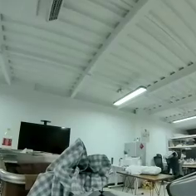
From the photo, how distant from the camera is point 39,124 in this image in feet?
9.376

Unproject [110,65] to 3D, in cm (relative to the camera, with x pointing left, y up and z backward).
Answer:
(-26.4, 74.0, -284.2)

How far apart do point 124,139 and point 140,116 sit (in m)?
1.290

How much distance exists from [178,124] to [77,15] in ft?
19.346

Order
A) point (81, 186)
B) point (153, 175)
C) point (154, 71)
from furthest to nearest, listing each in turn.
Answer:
point (154, 71), point (153, 175), point (81, 186)

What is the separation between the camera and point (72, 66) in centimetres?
290.1

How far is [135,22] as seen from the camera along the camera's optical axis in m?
1.665

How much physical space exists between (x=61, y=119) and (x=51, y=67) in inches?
58.02

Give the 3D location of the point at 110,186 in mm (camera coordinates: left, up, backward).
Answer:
(-379, -2817, -3348)

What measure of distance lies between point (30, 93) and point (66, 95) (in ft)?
3.572

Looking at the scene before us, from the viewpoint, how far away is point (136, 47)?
2289 mm

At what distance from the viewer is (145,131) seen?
15.518 ft

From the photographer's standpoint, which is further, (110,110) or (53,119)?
(110,110)

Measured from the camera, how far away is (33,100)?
3401 mm

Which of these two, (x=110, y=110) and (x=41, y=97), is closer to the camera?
(x=41, y=97)

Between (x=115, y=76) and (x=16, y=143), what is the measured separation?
10.146 ft

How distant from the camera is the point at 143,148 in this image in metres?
3.775

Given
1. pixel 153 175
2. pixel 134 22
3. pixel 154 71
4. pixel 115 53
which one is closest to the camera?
pixel 134 22

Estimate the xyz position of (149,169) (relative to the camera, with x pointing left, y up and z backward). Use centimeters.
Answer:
(-97.2, -131.8, -197.8)

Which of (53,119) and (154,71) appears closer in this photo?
(154,71)

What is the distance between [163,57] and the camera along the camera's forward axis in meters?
2.409

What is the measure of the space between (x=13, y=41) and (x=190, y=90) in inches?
181.92

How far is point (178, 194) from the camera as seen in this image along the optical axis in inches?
5.09
